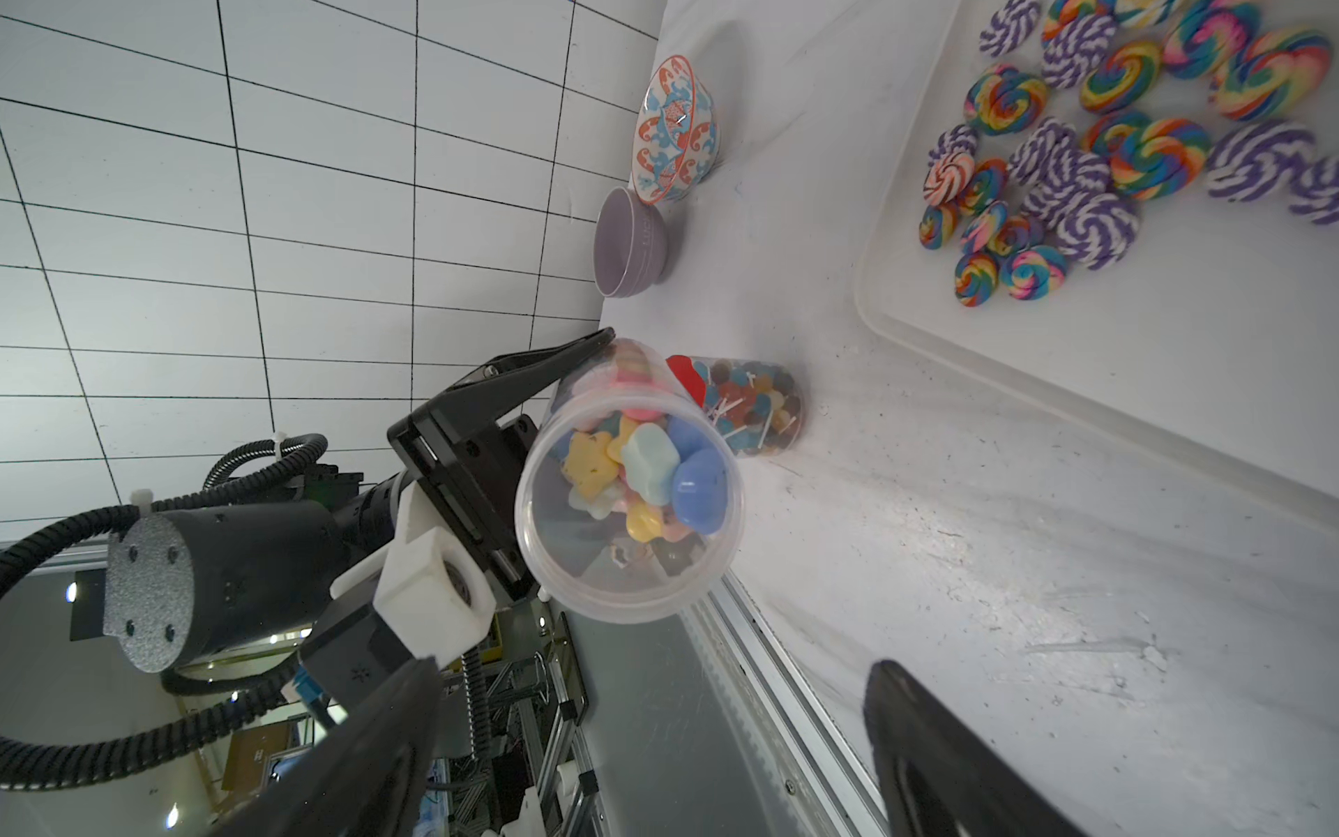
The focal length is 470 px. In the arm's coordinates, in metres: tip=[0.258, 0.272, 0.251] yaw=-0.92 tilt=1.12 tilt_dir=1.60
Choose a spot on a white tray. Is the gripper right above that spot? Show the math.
White tray: at (1183, 347)
Where the gripper would land: (1096, 564)
Error right in the image ≈ 0.034 m
Error up in the image ≈ 0.088 m
Image right, in the arm's axes = (cos(yaw), sin(yaw)) = (cos(-0.92), sin(-0.92)) = (0.606, -0.796)
Image up, in the arm's axes = (-sin(yaw), cos(yaw)) = (0.796, 0.606)
Move = error right * image right + error up * image up = 0.034 * (0.606, -0.796) + 0.088 * (0.796, 0.606) = (0.091, 0.026) m
Target = tip + move = (0.258, 0.272) + (0.091, 0.026) = (0.349, 0.298) m
Distance to move = sqrt(0.091^2 + 0.026^2) = 0.095 m
Lined up (within 0.02 m)? 0.095 >= 0.02, so no
